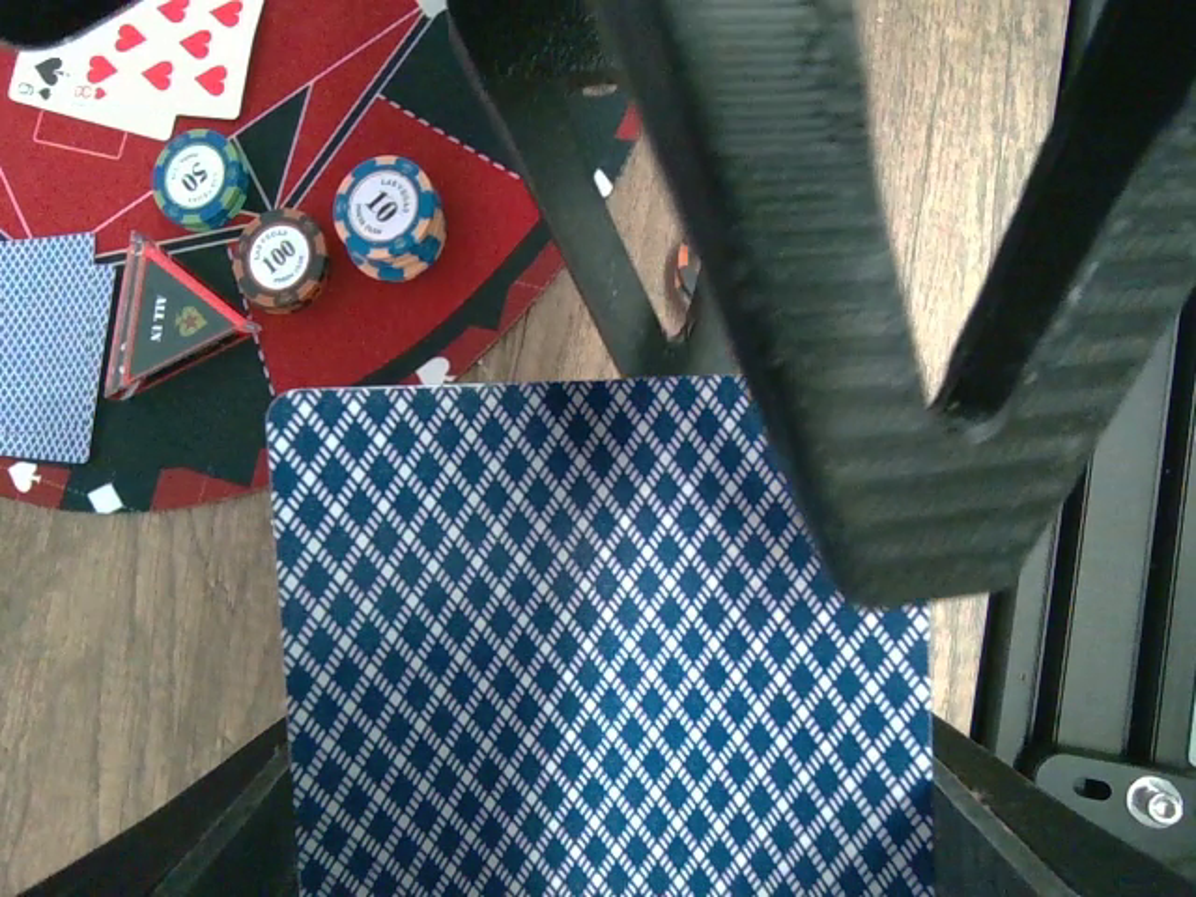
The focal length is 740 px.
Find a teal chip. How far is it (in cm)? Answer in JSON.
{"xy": [200, 176], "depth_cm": 29.5}
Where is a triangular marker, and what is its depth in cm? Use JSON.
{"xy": [172, 322], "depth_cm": 29.6}
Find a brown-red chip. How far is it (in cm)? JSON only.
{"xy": [281, 258], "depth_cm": 28.7}
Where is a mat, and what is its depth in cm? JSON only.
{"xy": [449, 281], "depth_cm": 28.7}
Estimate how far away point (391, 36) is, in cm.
29.8
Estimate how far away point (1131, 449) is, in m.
0.246
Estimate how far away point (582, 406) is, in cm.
7.0
